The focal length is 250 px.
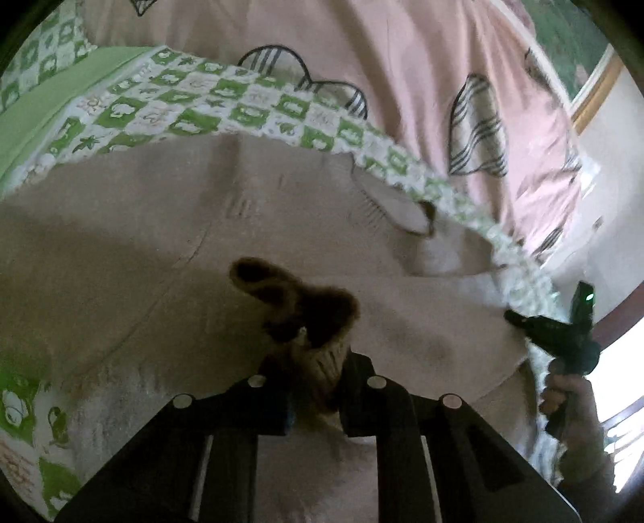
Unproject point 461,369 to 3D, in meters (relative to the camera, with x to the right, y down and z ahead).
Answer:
(0.137, 0.092, 0.196)

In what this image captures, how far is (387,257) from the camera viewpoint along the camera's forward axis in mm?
210

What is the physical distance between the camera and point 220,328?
118 millimetres

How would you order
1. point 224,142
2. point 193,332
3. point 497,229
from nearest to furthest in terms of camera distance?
1. point 193,332
2. point 224,142
3. point 497,229

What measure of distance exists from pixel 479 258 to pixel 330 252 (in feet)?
0.813

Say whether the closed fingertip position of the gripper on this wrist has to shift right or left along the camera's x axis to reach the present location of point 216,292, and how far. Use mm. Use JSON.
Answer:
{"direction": "left", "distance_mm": 53}

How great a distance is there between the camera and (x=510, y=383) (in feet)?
0.732

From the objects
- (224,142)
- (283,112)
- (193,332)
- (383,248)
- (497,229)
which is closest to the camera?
(193,332)

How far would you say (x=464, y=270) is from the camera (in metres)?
0.278

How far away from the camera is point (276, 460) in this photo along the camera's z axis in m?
0.095

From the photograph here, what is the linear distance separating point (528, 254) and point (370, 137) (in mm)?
624

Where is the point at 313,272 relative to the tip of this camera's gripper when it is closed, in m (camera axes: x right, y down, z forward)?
(-0.002, -0.034, 0.031)

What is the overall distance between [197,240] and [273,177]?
0.257 feet

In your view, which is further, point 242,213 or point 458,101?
point 458,101

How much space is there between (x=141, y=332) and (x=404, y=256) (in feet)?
0.702

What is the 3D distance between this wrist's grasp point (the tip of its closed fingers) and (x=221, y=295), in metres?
0.055

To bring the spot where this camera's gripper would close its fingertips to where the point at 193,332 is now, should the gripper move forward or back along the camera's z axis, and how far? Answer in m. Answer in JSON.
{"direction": "back", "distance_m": 0.020}

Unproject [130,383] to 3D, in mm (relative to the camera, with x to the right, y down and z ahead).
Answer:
(-93, 55, 89)

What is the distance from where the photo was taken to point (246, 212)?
15.4 cm

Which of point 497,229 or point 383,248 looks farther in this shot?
point 497,229

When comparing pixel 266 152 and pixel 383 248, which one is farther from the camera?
pixel 383 248

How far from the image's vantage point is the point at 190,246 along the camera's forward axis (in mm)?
129

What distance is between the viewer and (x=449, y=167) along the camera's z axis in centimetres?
38.9

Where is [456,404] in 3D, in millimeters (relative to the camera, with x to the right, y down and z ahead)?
(45, 43, 63)

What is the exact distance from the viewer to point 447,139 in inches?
13.45

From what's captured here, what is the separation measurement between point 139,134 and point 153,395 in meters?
0.198

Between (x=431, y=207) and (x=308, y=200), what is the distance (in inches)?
7.70
